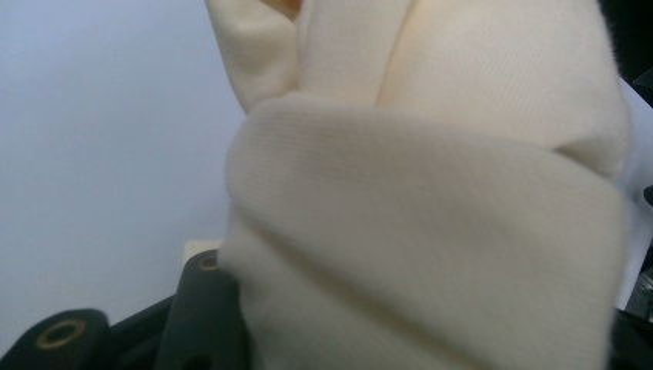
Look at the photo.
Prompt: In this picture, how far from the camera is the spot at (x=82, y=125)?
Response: The spot at (x=82, y=125) sits about 20.8 centimeters away.

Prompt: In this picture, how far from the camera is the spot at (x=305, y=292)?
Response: The spot at (x=305, y=292) sits about 6.2 centimeters away.

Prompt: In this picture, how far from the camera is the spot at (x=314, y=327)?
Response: The spot at (x=314, y=327) sits about 6.1 centimeters away.

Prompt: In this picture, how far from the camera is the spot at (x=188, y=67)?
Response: The spot at (x=188, y=67) sits about 24.5 centimeters away.

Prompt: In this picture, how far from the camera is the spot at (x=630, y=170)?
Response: The spot at (x=630, y=170) sits about 35.0 centimeters away.

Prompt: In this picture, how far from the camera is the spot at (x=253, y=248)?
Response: The spot at (x=253, y=248) sits about 6.8 centimeters away.

